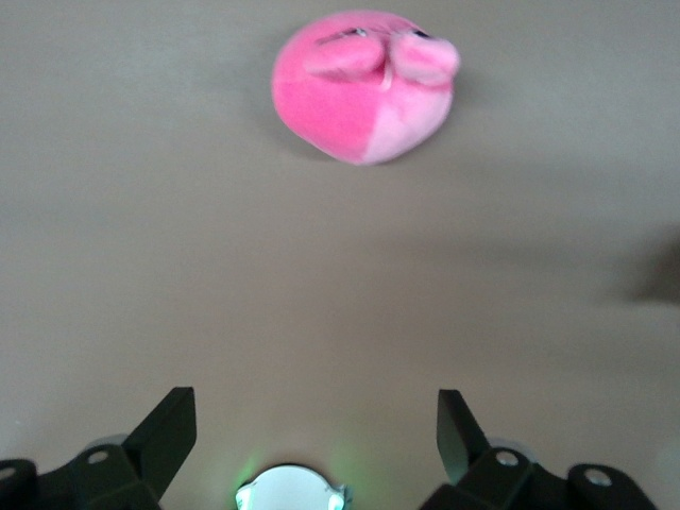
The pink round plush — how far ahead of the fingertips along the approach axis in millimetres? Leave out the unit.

204

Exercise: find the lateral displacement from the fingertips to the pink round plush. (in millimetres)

right: 27

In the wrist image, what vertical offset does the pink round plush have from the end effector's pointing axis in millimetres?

up: 196

